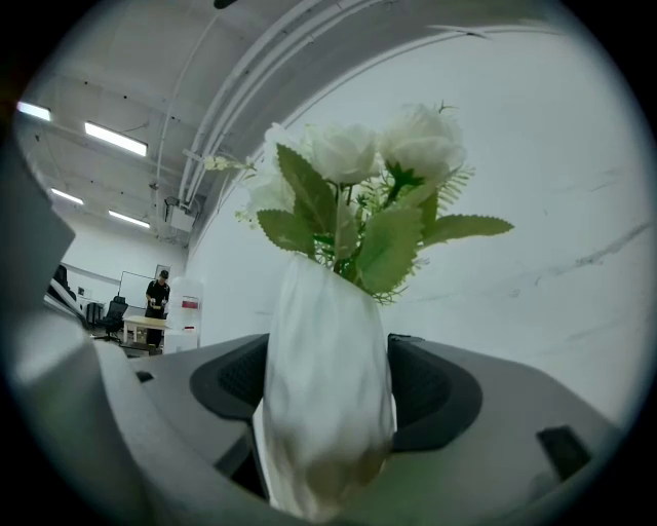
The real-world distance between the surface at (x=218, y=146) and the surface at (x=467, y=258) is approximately 2.61 m.
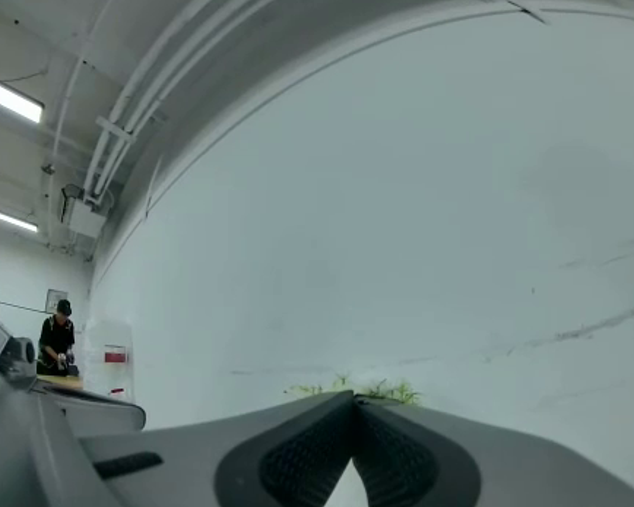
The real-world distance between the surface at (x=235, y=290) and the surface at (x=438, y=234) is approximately 0.62 m.
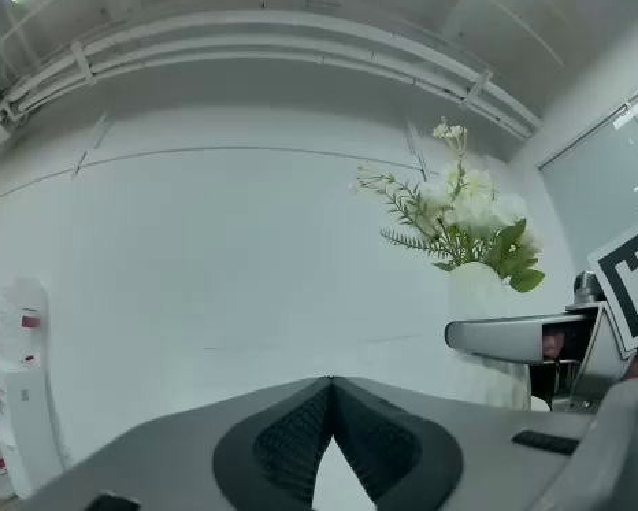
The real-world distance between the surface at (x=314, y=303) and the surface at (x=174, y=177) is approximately 1.20 m.
